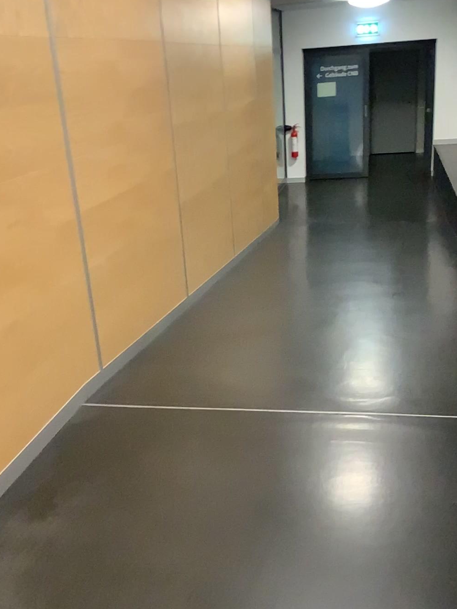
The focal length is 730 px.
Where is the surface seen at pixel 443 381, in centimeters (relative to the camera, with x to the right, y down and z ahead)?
(98, 35, 333)

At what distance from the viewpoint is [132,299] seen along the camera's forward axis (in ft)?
13.6

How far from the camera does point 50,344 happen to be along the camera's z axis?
10.1 feet

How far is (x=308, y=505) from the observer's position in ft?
7.97

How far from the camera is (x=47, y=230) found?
3.06 metres

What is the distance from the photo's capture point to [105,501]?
8.31 ft

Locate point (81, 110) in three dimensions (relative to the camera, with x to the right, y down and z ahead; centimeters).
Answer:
(-67, -89, 340)

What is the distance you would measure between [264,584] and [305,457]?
74 centimetres

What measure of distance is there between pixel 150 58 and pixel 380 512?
3224mm

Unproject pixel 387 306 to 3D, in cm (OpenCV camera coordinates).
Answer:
(99, 1, 456)

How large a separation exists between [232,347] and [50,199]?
137 cm

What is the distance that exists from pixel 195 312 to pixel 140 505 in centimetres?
237

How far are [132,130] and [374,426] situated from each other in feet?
7.34

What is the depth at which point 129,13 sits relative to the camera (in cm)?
407

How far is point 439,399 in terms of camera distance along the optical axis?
314cm

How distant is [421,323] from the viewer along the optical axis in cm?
417

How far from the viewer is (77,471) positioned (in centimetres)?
275
